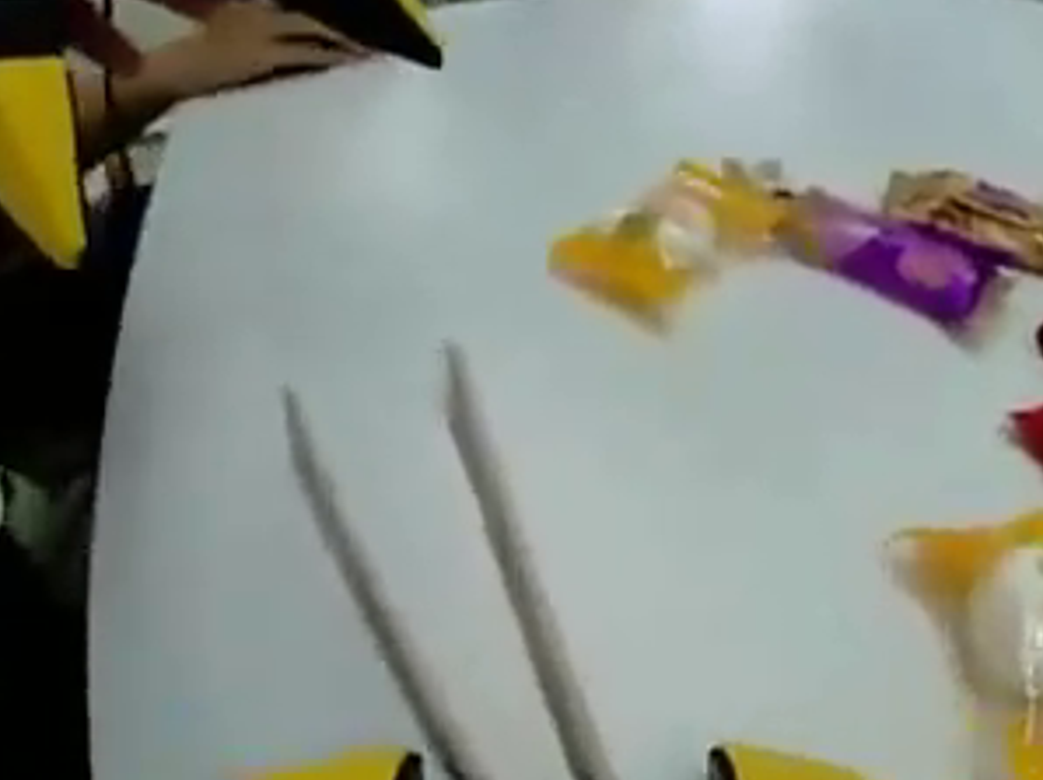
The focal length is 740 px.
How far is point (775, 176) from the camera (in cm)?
28.2
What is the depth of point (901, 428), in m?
0.189
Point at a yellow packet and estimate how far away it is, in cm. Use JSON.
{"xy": [705, 215], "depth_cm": 24.4}
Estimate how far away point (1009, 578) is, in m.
0.131
